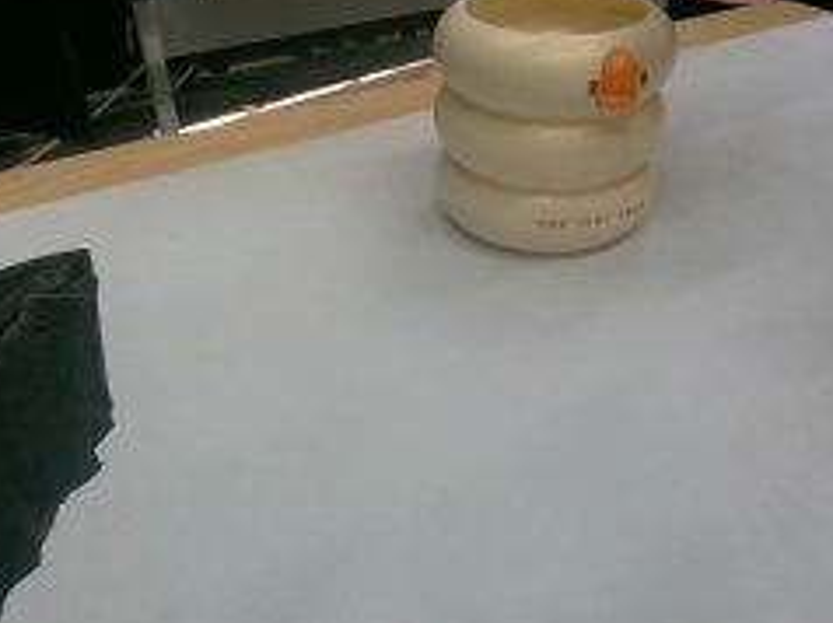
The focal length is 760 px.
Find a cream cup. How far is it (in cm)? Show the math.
Pixel: (554, 110)
Endpoints: (435, 117), (663, 117)
Apparent size = 663 - 435 = 228 px
True size ≈ 9.6 cm
Distance from the camera = focal length * true size / apparent size = 760 * 9.6 / 228 = 32.0 cm
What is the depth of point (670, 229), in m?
0.355
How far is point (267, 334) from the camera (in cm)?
30.1
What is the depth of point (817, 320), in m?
0.298
